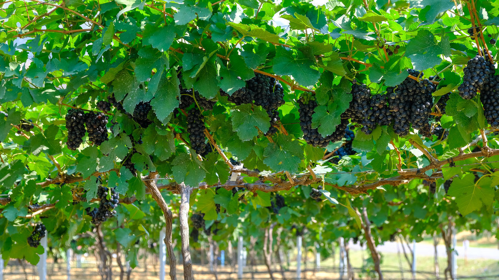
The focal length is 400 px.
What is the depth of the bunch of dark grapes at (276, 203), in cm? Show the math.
Edges: (283, 196), (270, 211)
Actual size ≈ 28.4 cm
Size in pixels = √((283 − 270)² + (211 − 196)²) = 20 px
Depth = focal length × actual size / size in pixels = 400 × 28.4 / 20 = 568.0 cm
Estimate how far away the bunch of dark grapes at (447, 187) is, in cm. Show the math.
Edges: (451, 178), (445, 192)
Actual size ≈ 16.0 cm
Size in pixels = √((451 − 445)² + (192 − 178)²) = 15 px
Depth = focal length × actual size / size in pixels = 400 × 16.0 / 15 = 426.7 cm
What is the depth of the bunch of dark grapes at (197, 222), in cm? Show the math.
Edges: (197, 213), (197, 228)
Actual size ≈ 26.3 cm
Size in pixels = 228 − 213 = 15 px
Depth = focal length × actual size / size in pixels = 400 × 26.3 / 15 = 701.3 cm
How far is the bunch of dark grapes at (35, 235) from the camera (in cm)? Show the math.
Edges: (43, 224), (30, 246)
Actual size ≈ 24.5 cm
Size in pixels = √((43 − 30)² + (246 − 224)²) = 26 px
Depth = focal length × actual size / size in pixels = 400 × 24.5 / 26 = 376.9 cm
